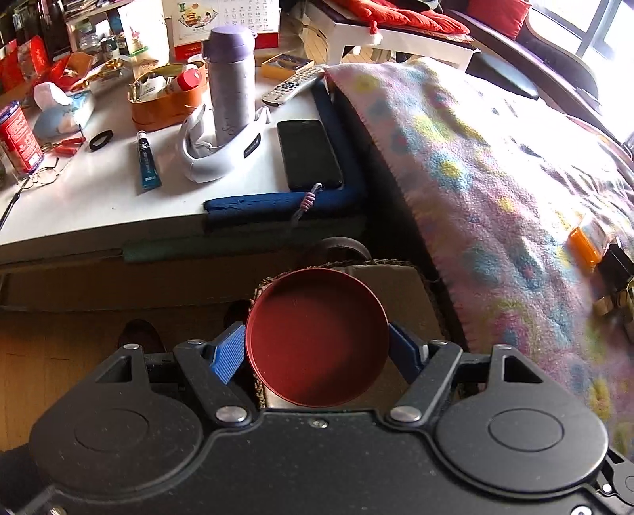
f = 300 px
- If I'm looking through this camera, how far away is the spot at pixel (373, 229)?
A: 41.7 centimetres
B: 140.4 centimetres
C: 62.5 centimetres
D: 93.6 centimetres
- A: 41.7 centimetres
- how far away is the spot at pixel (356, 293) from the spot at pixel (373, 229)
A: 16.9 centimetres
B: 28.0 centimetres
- B: 28.0 centimetres
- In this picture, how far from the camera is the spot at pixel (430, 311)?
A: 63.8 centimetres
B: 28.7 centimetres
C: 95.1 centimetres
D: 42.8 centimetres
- B: 28.7 centimetres
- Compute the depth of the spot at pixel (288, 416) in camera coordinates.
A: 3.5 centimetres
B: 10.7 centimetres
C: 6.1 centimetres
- C: 6.1 centimetres
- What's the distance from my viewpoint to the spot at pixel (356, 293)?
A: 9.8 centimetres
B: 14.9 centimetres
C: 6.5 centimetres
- B: 14.9 centimetres
